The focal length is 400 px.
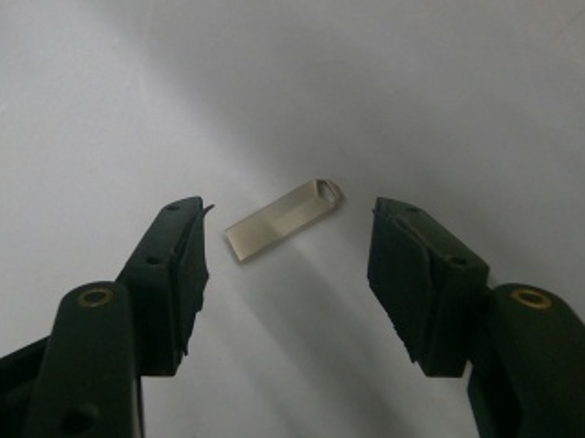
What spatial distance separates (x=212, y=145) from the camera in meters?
0.143

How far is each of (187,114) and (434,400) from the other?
126mm

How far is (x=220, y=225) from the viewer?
13.5cm

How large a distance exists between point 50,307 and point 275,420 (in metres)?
0.085

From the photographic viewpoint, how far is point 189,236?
0.085 metres

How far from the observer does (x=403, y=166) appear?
0.136 m

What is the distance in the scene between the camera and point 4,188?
14.5 centimetres

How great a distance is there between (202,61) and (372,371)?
128mm

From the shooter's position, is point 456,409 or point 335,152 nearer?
point 456,409

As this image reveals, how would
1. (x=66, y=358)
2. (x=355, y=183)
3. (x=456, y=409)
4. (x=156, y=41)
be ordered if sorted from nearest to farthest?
(x=66, y=358), (x=456, y=409), (x=355, y=183), (x=156, y=41)

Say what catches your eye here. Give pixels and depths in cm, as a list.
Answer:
- small flat silver metal stick [286,219]: 13.2 cm

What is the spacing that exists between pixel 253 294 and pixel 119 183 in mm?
65

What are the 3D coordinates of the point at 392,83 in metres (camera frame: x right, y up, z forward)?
(0.035, 0.049, 0.145)

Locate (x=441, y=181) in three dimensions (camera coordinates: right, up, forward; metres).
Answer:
(0.048, 0.012, 0.134)

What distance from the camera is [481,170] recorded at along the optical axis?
134mm

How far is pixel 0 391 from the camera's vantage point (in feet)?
0.190

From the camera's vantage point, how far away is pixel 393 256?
3.63 inches

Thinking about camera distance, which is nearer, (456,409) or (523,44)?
(456,409)
